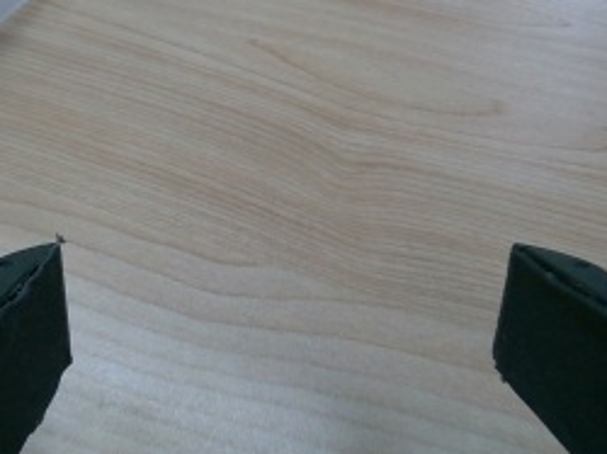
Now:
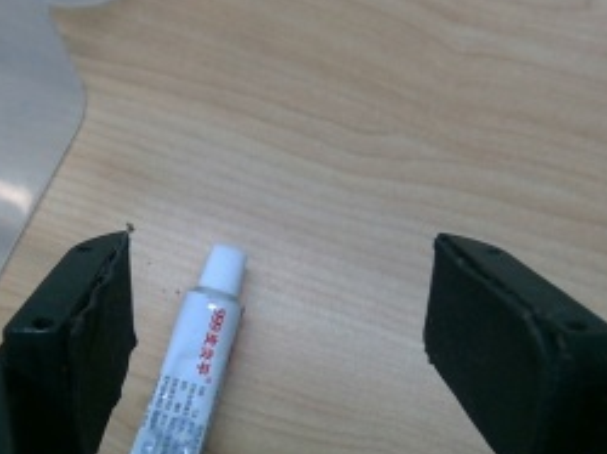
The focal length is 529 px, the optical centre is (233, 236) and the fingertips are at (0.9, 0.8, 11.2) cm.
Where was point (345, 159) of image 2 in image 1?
[198, 300]
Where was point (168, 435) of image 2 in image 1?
out of view
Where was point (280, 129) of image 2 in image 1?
[110, 260]
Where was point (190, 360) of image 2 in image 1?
out of view
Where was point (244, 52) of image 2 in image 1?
[75, 162]
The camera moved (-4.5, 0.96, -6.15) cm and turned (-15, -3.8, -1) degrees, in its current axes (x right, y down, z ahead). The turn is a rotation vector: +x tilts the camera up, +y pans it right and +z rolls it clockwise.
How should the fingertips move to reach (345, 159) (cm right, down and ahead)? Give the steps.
In image 1: (198, 300)
Lens distortion: small
Without the rotation = (198, 300) rotated by (15, 3.8, 1) degrees = (233, 160)
Disparity in x = 233 - 345 = -112 px
Pixels from centre = 233 - 233 = 0 px
Depth = (focal length * move right - pixels from centre * move ahead) / disparity = (529 * (-4.5) - 0 * (-6.15)) / (-112) = (-2380.5 - 0) / (-112) = -2380.5 / (-112) = 21.3 cm
Right of the camera = (x - centre x) * depth / focal length = (345 - 233) * 21.3 / 529 = 4.5 cm
Down from the camera = (y - centre y) * depth / focal length = (159 - 236) * 21.3 / 529 = -3.1 cm
Offset = (right, down, depth) - fingertips = (4.5, -3.1, 21.3) - (0.9, 0.8, 11.2) = (3.6, -3.9, 10.1) cm
Would the fingertips close on that exact spot? no
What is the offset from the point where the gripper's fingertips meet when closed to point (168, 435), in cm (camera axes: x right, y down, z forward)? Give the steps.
In image 1: out of view, so can't triangulate
Depth by eye: about 17.0 cm
Right of the camera = (x - centre x) * depth / focal length = (168 - 233) * 17.0 / 529 = -2.1 cm
Down from the camera = (y - centre y) * depth / focal length = (435 - 236) * 17.0 / 529 = 6.4 cm
Offset = (right, down, depth) - fingertips = (-2.1, 6.4, 17.0) - (0.9, 0.8, 11.2) = (-3.0, 5.6, 5.8) cm
Would the fingertips close on that exact spot? no
